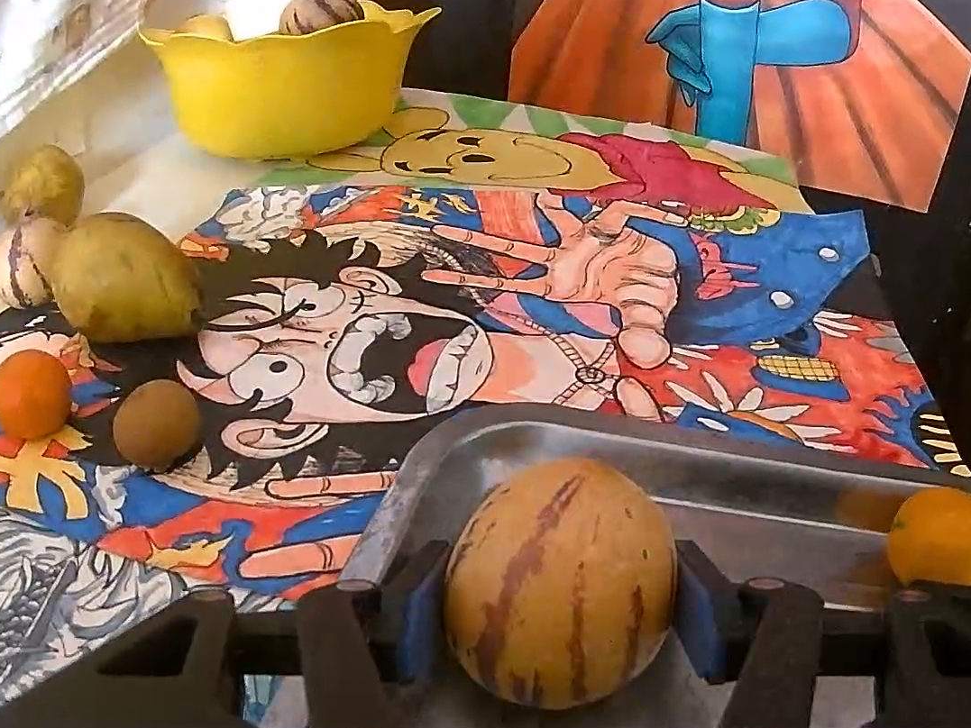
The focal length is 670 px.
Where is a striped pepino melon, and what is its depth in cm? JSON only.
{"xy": [560, 583], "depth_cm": 11.7}
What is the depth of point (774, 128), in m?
0.77
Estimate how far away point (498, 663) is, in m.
0.12
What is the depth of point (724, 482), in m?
0.20
